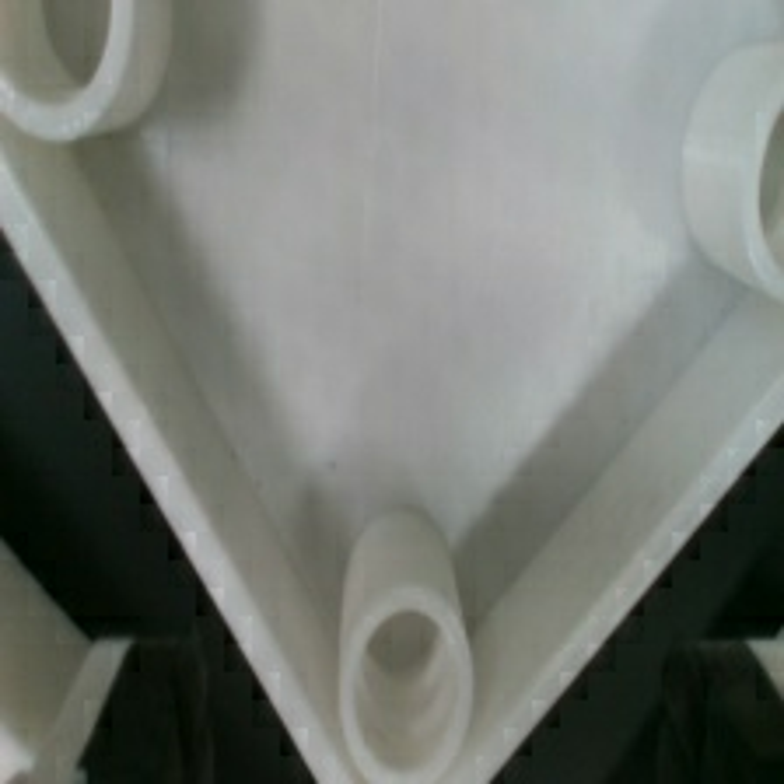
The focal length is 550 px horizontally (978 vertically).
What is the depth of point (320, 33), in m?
0.135
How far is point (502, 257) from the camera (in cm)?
14.8
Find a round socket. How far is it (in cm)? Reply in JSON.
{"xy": [407, 649], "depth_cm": 16.5}
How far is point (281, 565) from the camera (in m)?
0.152
